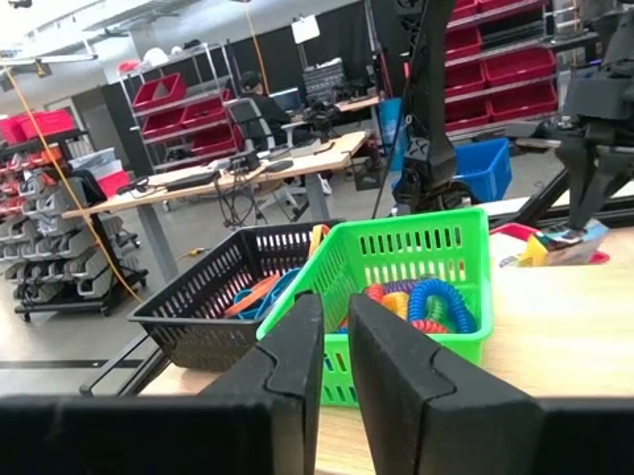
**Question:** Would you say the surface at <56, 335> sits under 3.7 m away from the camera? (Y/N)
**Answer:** Y

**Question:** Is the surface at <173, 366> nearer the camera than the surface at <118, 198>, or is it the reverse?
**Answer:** surface at <173, 366>

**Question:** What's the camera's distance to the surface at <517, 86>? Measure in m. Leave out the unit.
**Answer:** 3.81

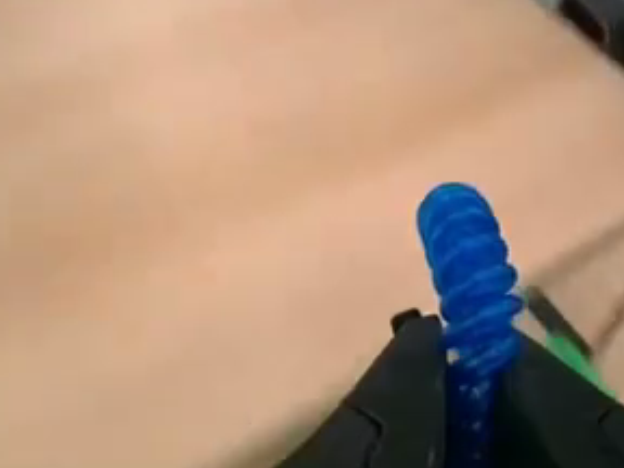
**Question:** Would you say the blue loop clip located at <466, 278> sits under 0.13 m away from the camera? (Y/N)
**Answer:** Y

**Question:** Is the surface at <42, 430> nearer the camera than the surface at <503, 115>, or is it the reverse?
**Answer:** surface at <42, 430>

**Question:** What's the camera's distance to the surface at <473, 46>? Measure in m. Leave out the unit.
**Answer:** 0.21

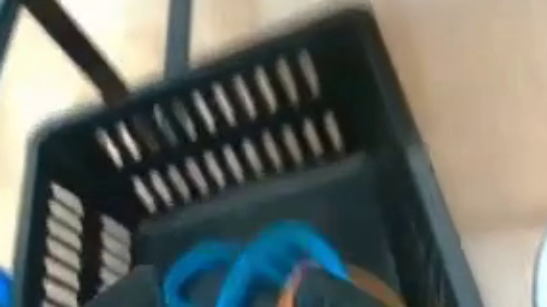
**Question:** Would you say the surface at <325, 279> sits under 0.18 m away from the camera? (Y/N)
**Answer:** Y

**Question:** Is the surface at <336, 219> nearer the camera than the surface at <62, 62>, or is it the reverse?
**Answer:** surface at <336, 219>

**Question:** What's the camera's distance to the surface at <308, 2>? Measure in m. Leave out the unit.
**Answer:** 0.27

